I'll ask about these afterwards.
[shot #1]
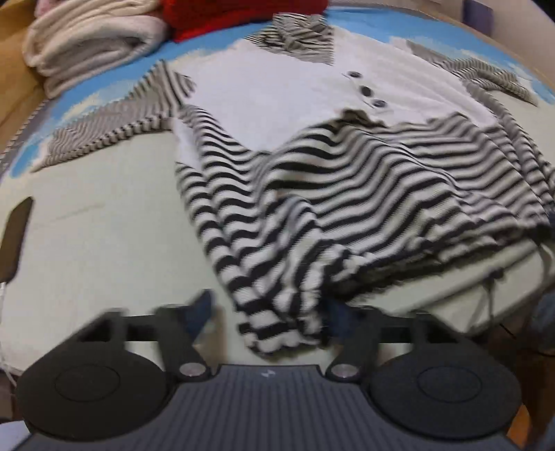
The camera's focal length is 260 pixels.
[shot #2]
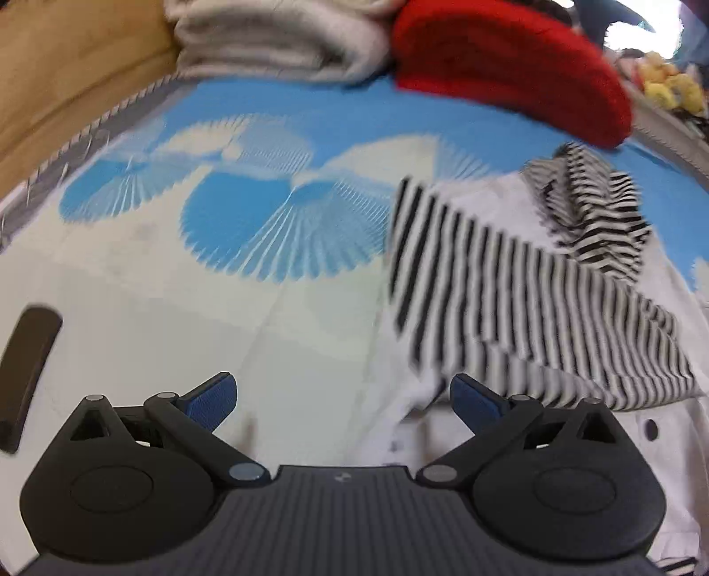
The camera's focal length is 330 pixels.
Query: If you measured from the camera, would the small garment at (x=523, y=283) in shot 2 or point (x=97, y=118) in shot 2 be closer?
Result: the small garment at (x=523, y=283) in shot 2
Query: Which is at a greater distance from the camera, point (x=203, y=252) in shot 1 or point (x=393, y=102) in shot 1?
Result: point (x=393, y=102) in shot 1
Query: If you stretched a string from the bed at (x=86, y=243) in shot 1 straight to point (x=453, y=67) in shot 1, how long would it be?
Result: They're about 67.9 cm apart.
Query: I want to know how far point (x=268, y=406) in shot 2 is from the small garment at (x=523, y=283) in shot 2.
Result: Approximately 23.8 cm.
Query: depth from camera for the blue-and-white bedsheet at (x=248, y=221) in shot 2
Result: Close to 33.0 cm.
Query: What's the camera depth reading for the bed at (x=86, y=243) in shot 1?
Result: I'd say 21.7 cm.
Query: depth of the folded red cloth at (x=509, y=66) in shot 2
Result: Somewhere near 48.1 cm.
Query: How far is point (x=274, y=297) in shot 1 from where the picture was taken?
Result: Looks like 14.2 cm.
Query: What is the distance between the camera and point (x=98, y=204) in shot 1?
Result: Approximately 24.6 cm.
